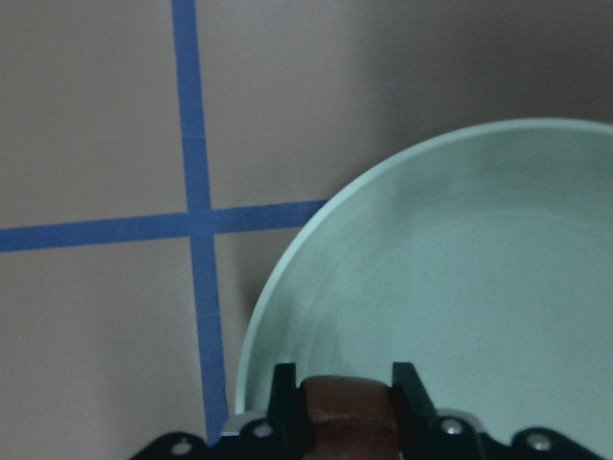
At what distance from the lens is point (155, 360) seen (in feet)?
0.594

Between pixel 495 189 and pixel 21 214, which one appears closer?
pixel 495 189

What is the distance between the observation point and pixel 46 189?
0.184m

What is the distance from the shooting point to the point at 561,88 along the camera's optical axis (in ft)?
0.545

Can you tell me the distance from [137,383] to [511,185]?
0.544ft

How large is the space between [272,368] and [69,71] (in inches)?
5.73

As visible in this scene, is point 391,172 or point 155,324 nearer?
point 391,172

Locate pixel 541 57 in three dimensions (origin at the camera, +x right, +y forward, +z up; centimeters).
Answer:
(8.7, 16.6, 6.5)

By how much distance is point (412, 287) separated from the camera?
0.168 metres

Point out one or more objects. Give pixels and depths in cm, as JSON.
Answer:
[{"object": "reddish-brown block bun", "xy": [350, 422], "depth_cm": 13.3}, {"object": "mint-green round plate", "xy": [460, 249], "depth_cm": 16.6}]

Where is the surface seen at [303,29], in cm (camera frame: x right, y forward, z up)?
(-0.3, 17.4, 7.8)

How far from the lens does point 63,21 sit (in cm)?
18.2

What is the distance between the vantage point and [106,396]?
18.3 cm

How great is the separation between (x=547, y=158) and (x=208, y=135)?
126mm

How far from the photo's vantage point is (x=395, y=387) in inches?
5.69

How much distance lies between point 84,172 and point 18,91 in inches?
1.75

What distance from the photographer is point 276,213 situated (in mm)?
176
